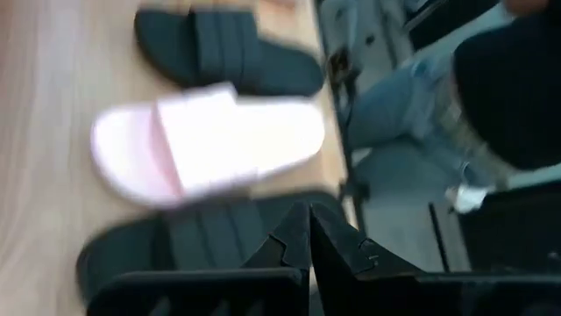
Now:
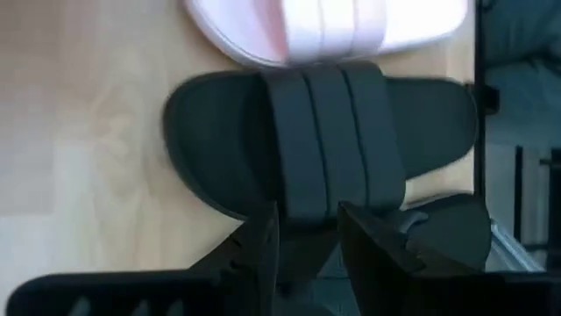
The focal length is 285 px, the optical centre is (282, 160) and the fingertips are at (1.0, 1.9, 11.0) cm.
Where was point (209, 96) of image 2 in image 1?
[119, 239]
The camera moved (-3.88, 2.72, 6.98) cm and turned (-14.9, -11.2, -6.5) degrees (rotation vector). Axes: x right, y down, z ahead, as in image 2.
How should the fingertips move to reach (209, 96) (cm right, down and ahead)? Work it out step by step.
Same point in image 1: (119, 239)
Lens distortion: small
With the camera's turn undone = (119, 239) rotated by (14.9, 11.2, 6.5) degrees = (187, 146)
Shift in y = 146 - 96 = 50 px
Pixels from centre = 146 - 160 = -14 px
Depth = (focal length * move down - pixels from centre * move ahead) / shift = (285 * 2.72 - (-14) * 6.98) / 50 = (775.2 - (-97.72)) / 50 = 872.92 / 50 = 17.5 cm
Right of the camera = (x - centre x) * depth / focal length = (209 - 282) * 17.5 / 285 = -4.5 cm
Down from the camera = (y - centre y) * depth / focal length = (96 - 160) * 17.5 / 285 = -3.9 cm
Offset = (right, down, depth) - fingertips = (-4.5, -3.9, 17.5) - (1.0, 1.9, 11.0) = (-5.5, -5.8, 6.5) cm
Between the fingers? no
